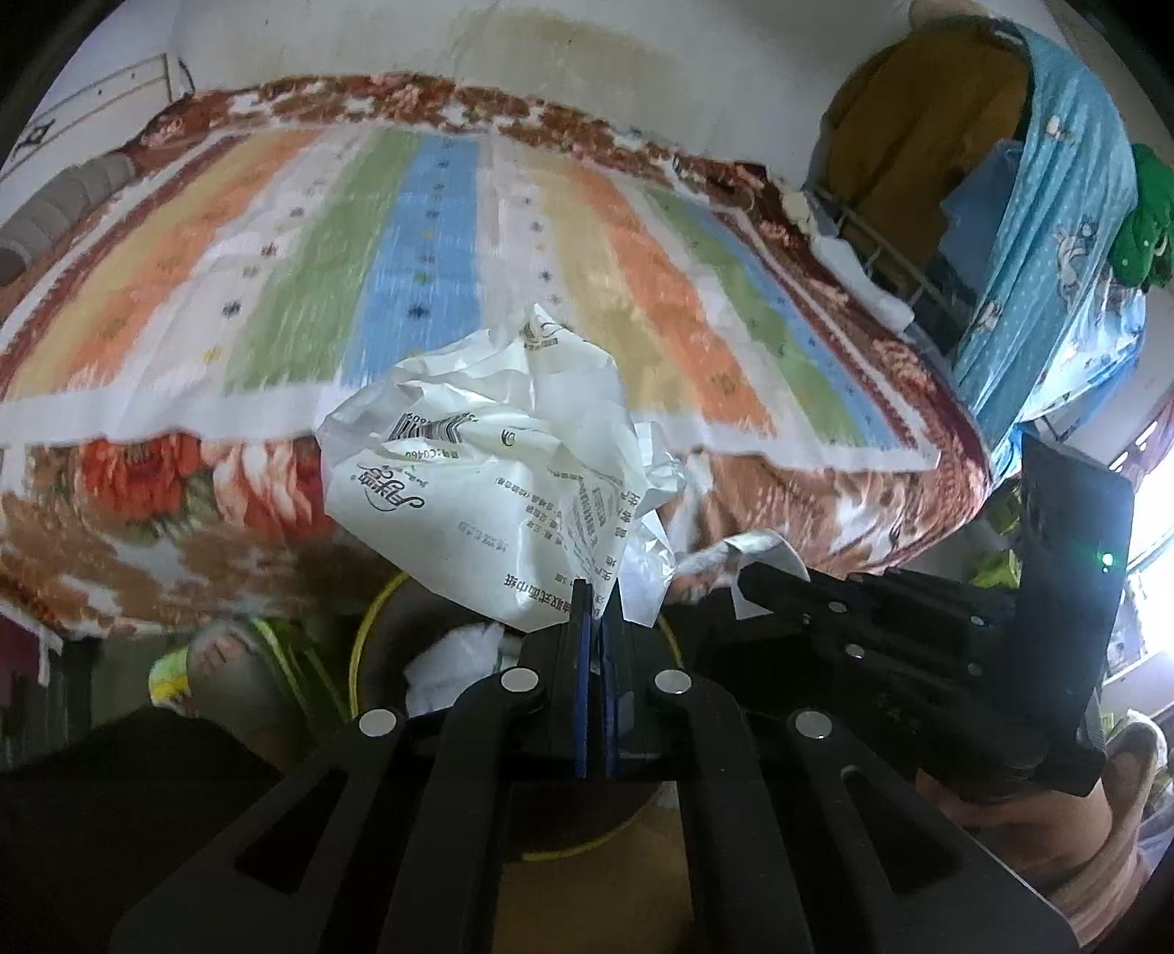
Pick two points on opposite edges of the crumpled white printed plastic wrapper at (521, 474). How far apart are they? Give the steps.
True size ≈ 9.8 cm
Opposite edges: (437, 593), (608, 354)
Size in the image = √((608 - 437)² + (593 - 354)²) = 294 px
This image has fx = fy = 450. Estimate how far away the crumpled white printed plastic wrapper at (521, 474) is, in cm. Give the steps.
Depth = focal length · true size / size in the image = 450 · 9.8 / 294 = 15.0 cm
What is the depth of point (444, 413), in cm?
14.3
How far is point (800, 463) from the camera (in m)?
0.459
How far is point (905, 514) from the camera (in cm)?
55.8
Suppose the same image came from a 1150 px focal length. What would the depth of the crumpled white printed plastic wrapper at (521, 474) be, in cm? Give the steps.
Depth = focal length · true size / size in the image = 1150 · 9.8 / 294 = 38.3 cm
